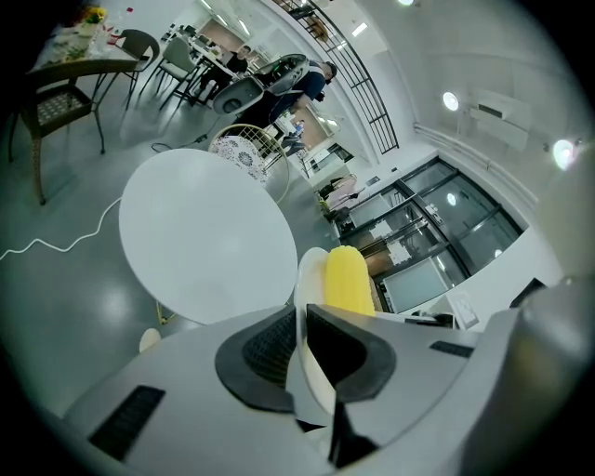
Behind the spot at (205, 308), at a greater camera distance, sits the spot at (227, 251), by 0.097 meters.
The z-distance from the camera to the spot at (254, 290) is 0.281 meters.
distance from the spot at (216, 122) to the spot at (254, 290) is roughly 2.714 meters
